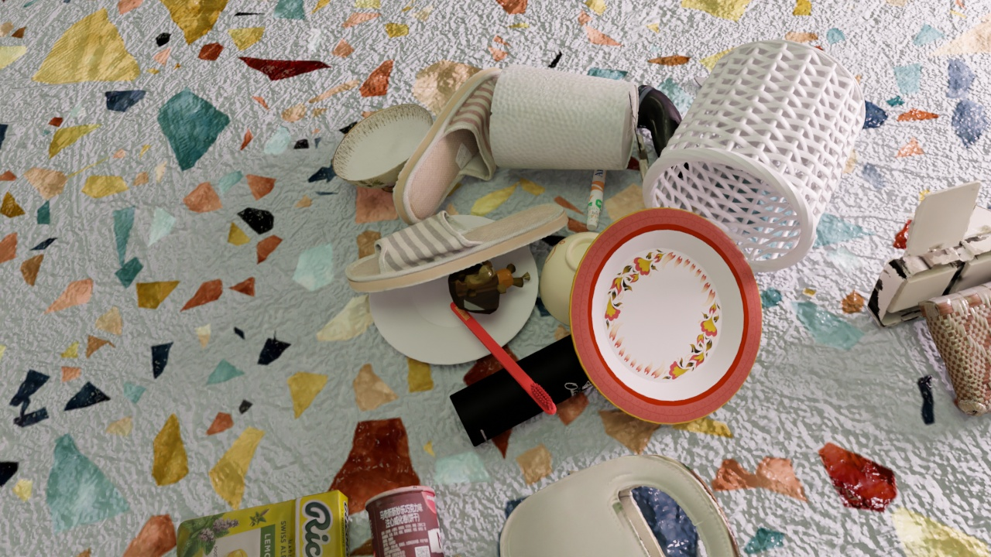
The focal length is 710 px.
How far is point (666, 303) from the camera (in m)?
0.749
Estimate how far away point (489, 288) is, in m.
0.793
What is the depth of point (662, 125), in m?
0.904
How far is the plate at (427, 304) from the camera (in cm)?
87.1
